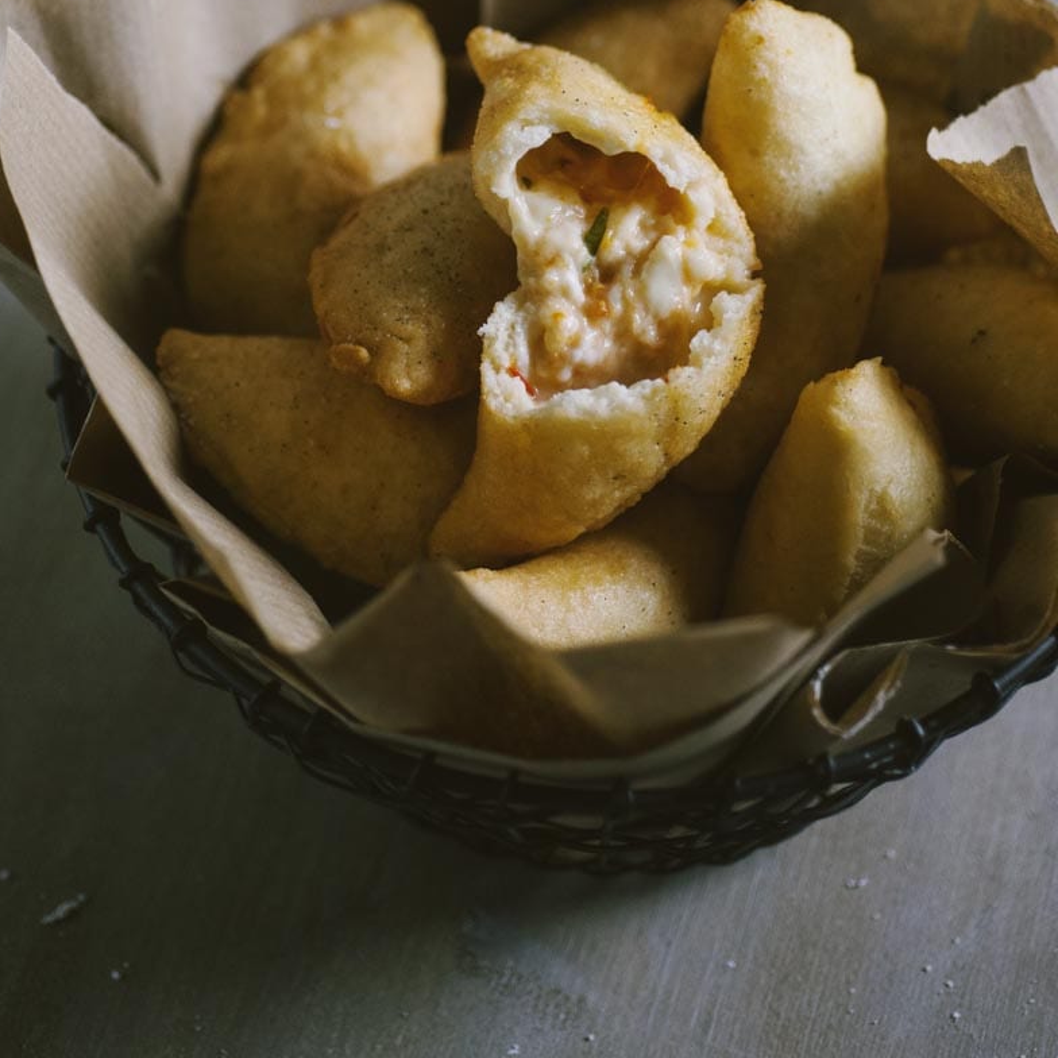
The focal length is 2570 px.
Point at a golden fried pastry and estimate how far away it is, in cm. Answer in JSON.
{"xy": [591, 301], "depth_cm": 49.9}
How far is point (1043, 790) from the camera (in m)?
0.540
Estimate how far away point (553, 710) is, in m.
0.477
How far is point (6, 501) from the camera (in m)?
0.586
